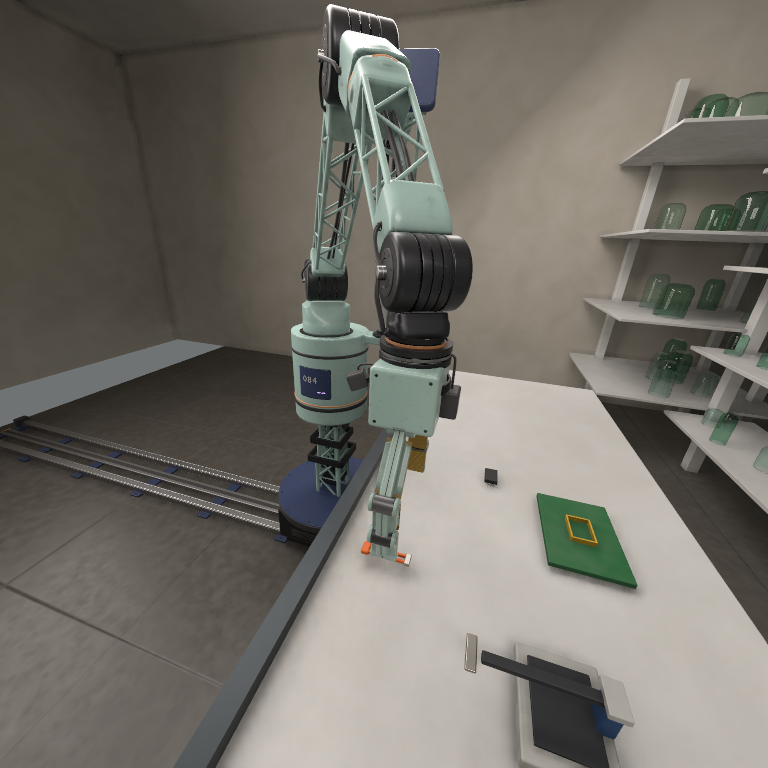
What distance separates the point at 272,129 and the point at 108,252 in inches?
84.64

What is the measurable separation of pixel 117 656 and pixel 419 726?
4.291ft

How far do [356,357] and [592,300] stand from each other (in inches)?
97.56

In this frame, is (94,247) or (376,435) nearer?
(376,435)

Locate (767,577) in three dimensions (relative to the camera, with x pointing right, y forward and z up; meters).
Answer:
(1.729, 1.506, -0.872)

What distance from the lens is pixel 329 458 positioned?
4.713ft

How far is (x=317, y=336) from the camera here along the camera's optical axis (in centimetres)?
115.5

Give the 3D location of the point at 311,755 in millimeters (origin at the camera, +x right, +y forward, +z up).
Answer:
(-75, 347, -386)

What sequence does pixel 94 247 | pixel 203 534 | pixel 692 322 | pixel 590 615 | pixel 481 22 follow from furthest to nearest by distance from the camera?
pixel 94 247 → pixel 481 22 → pixel 692 322 → pixel 203 534 → pixel 590 615

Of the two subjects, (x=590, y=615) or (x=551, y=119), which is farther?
(x=551, y=119)

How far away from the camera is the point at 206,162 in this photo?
350.3cm

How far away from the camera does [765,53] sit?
2149 millimetres

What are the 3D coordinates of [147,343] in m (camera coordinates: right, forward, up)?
(-2.906, 4.104, 0.498)

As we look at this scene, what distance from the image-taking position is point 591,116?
2499 millimetres

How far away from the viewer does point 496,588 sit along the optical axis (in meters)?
0.526

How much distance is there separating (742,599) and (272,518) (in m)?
2.105

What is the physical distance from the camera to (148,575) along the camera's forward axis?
1387mm

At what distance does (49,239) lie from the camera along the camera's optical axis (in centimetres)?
305.1

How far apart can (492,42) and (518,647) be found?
143.12 inches

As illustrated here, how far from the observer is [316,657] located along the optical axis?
428mm

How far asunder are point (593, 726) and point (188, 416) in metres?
2.857

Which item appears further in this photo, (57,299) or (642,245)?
(57,299)

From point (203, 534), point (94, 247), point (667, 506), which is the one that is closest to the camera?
point (667, 506)
